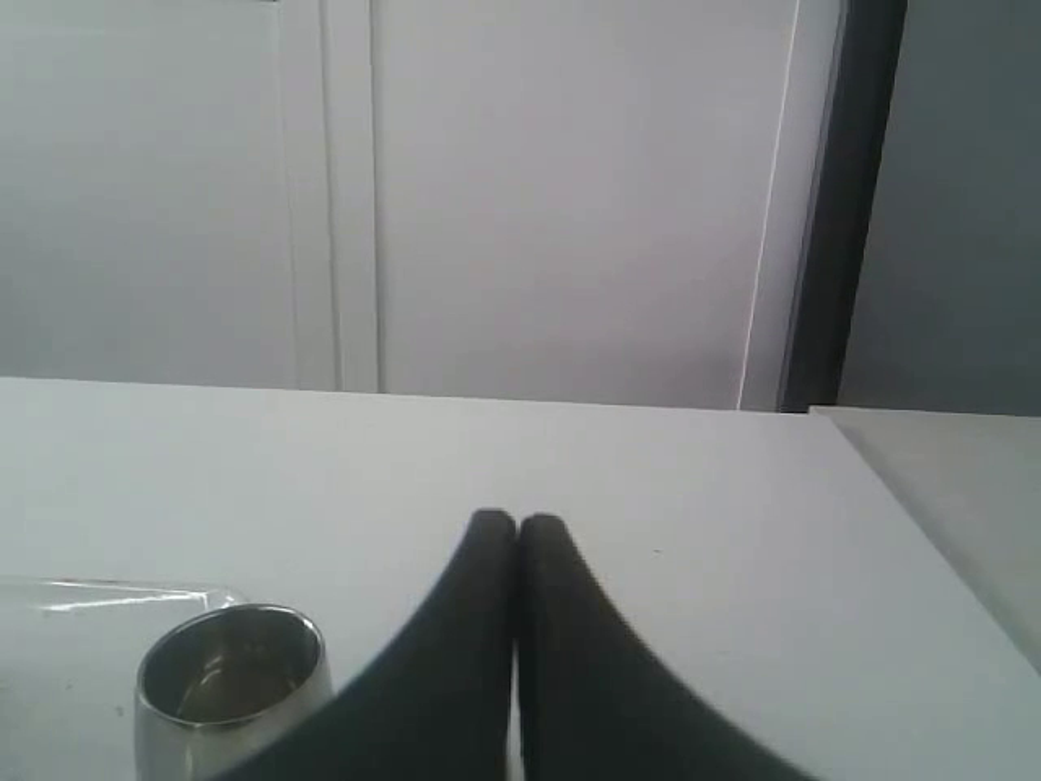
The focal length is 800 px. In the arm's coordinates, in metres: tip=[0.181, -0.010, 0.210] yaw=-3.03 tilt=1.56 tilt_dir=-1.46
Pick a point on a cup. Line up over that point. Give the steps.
Cup: pixel (230, 685)
Going straight down, the gripper lands: below the image
Gap right in the image ≈ -0.121 m
Gap up in the image ≈ 0.162 m
Image right, in the arm's axes = (cos(yaw), sin(yaw)) = (cos(-3.03), sin(-3.03)) = (-0.994, -0.111)
Image up, in the arm's axes = (-sin(yaw), cos(yaw)) = (0.111, -0.994)
Move = gap right × image right + gap up × image up = -0.121 × (-0.994, -0.111) + 0.162 × (0.111, -0.994) = (0.138, -0.148) m
Goal = tip + move = (0.181, -0.010) + (0.138, -0.148) = (0.319, -0.158) m
Distance to move = √(0.138² + (-0.148)²) = 0.202 m
Lined up before the move (within 0.02 m)? 0.202 ≥ 0.02, so no
